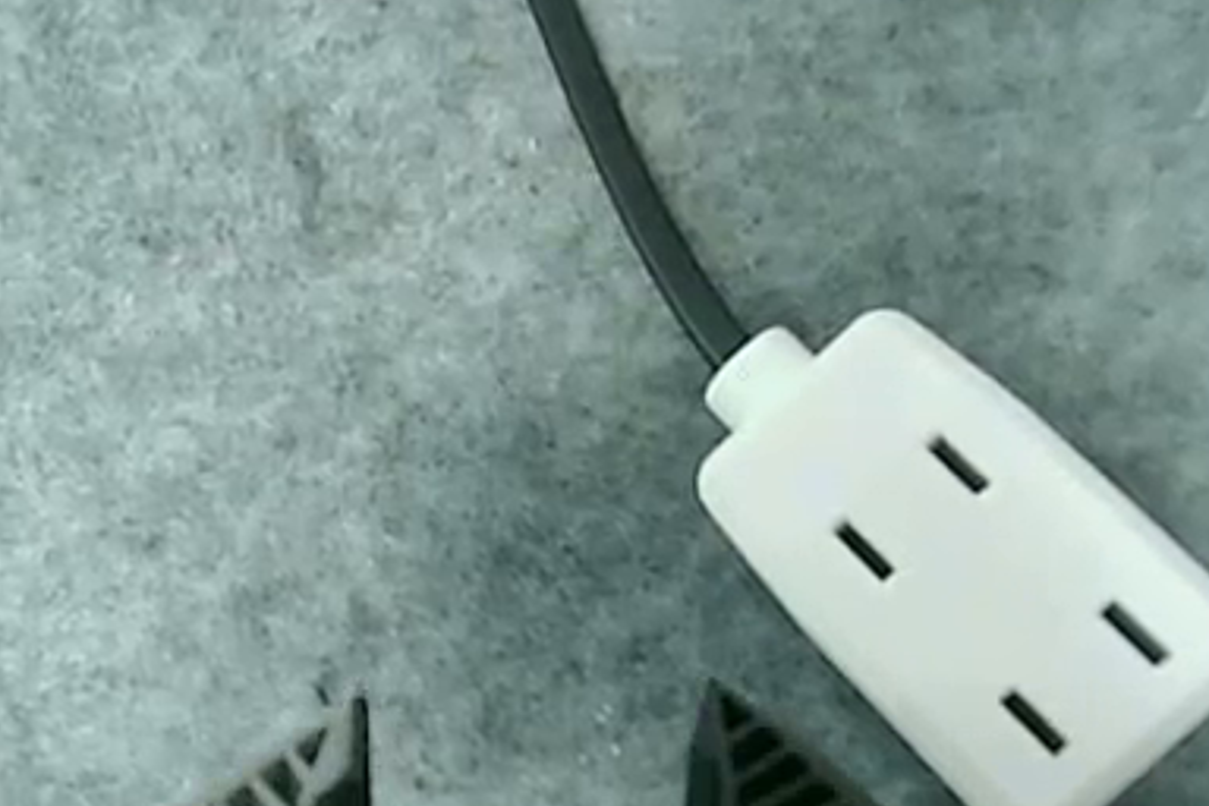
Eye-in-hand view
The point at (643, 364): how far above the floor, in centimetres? 0.0
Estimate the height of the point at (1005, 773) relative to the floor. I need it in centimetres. 2.2
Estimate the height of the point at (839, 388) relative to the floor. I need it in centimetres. 1.9
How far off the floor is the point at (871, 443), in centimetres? 2.0
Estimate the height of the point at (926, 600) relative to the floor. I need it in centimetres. 2.2
